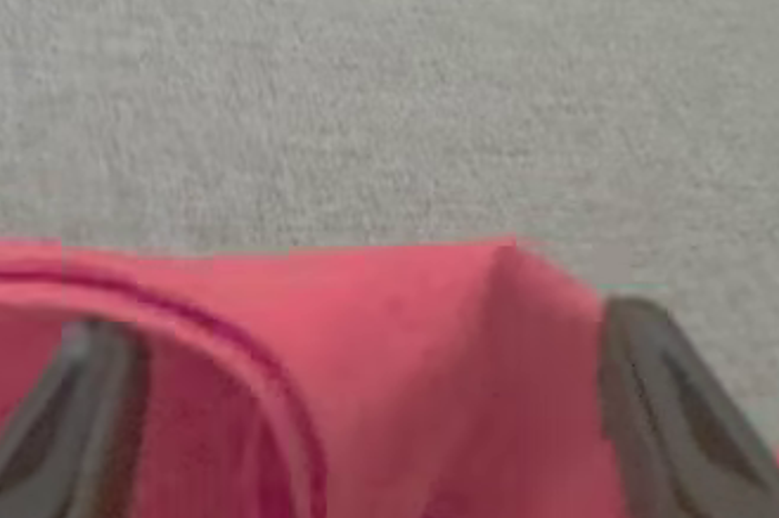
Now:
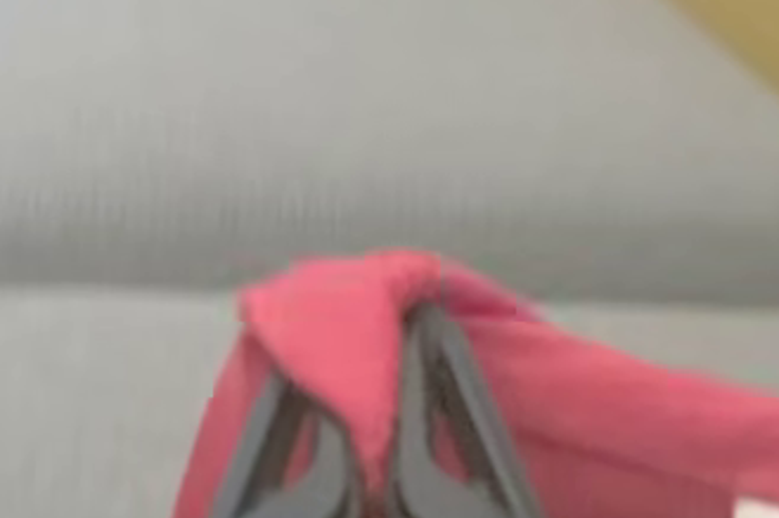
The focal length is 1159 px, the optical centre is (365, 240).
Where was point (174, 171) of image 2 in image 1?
out of view
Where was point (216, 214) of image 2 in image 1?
out of view
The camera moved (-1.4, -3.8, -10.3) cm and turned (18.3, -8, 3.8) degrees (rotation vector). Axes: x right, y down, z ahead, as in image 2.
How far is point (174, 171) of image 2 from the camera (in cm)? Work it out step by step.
Match in image 1: out of view, so can't triangulate
Depth: about 54.0 cm
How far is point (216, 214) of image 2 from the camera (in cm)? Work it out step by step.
Match in image 1: out of view, so can't triangulate
Depth: about 53.3 cm
